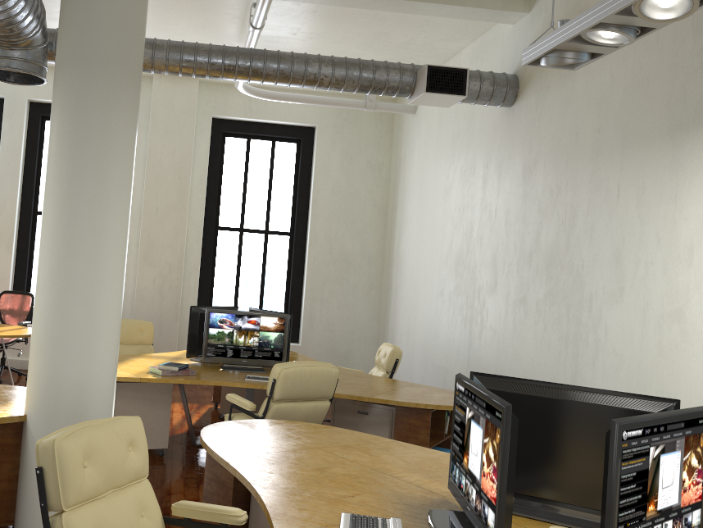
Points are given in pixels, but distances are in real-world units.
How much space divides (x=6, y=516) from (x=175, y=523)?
1.62m

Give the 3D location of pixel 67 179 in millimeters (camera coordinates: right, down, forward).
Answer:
(-1595, -474, 3902)

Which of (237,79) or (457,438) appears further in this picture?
(237,79)

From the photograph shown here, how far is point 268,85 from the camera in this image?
34.9 feet

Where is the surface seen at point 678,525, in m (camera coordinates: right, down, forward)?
(1.13, 0.92, 2.82)

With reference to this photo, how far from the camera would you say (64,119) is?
3.92 meters

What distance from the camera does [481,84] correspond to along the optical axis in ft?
23.5

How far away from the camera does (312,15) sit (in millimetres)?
7705

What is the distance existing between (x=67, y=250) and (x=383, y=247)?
25.0ft

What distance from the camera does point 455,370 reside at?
27.0 ft

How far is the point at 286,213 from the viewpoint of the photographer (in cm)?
1908

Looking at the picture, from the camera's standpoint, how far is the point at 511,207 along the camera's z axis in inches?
284

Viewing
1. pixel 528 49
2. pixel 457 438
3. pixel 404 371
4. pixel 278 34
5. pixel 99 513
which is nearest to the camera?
pixel 99 513

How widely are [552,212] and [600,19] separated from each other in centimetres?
319

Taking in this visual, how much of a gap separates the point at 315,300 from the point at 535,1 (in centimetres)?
539

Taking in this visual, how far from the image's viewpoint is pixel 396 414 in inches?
239

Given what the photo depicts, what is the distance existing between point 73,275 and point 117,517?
1.63 metres

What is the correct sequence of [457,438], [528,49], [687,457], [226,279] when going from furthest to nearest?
[226,279]
[528,49]
[457,438]
[687,457]

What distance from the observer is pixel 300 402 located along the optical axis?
5560 mm

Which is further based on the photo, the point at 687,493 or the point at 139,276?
the point at 139,276

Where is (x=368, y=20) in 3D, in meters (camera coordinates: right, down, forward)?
(0.17, -2.60, 7.83)

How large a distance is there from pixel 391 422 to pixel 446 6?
3.86 metres

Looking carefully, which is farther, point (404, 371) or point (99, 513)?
point (404, 371)
